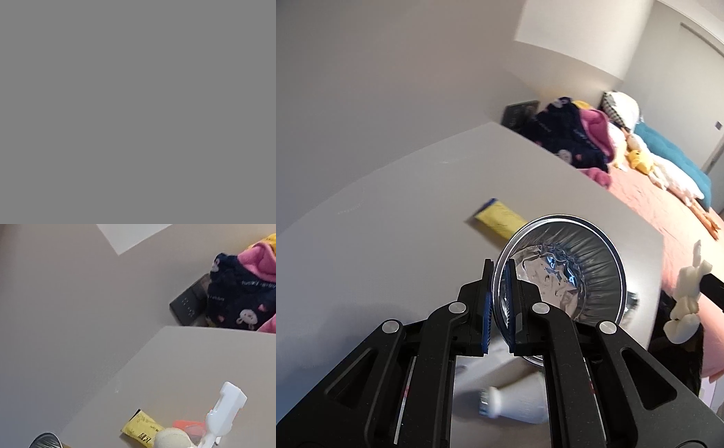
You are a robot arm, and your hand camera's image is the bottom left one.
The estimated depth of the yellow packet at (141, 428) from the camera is 0.322 m.
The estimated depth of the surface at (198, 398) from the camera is 0.336 m.
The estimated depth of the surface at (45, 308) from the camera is 0.472 m.
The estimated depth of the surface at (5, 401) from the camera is 0.432 m.
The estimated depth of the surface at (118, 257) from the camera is 0.546 m.
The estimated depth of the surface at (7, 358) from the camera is 0.435 m.
